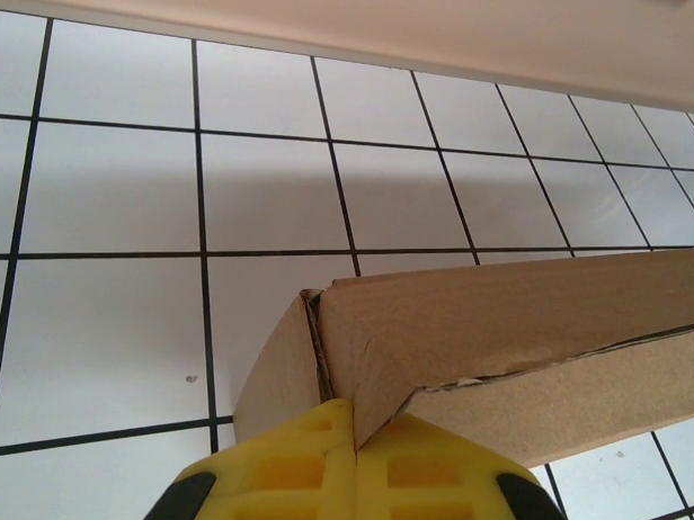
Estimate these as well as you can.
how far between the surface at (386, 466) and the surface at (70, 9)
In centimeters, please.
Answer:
about 40.9 cm
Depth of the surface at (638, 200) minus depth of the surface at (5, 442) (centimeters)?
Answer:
about 24.6 cm
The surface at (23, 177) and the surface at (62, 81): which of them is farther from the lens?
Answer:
the surface at (62, 81)
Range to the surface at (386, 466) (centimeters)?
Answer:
about 6.8 cm
